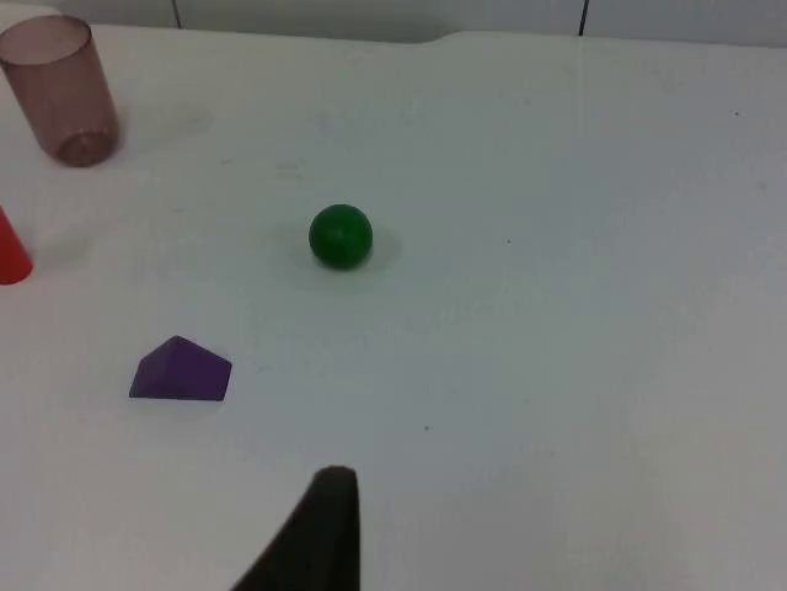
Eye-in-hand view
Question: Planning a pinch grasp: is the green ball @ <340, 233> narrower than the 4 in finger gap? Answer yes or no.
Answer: Yes.

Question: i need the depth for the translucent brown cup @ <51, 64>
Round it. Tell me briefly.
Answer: 21 in or so.

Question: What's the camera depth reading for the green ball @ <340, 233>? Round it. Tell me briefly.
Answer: Roughly 20 in from the viewpoint.

